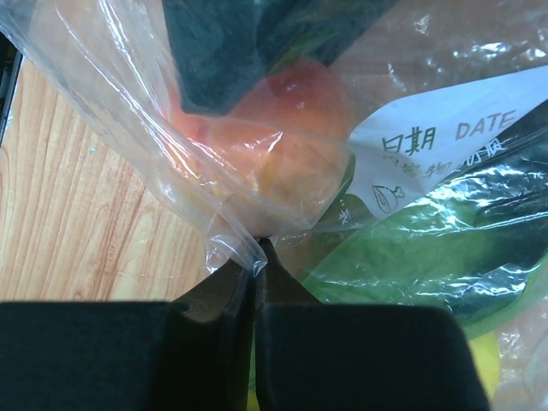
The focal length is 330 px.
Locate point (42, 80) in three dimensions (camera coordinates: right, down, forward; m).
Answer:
(-0.107, -0.057, 0.154)

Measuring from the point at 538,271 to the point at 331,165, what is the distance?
0.123m

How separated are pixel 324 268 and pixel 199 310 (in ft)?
0.381

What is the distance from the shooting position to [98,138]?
0.530ft

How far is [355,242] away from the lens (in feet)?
0.579

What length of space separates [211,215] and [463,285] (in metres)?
0.141

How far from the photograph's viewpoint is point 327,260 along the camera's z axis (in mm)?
178

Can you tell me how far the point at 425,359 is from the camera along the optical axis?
0.099ft

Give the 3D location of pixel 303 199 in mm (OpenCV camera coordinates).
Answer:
(16, -2, 165)

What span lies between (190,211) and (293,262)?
6.0cm

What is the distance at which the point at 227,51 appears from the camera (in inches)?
2.84

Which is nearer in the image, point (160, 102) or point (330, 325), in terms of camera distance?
point (330, 325)

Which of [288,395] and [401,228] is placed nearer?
[288,395]

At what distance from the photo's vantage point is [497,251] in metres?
0.176

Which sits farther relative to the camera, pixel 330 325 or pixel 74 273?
pixel 74 273

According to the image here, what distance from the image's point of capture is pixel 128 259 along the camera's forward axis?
0.176 m

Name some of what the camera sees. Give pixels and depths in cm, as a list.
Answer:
- white label (445, 141): 12.4 cm
- peach-orange fruit (291, 121): 16.0 cm

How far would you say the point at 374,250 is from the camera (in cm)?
17.6
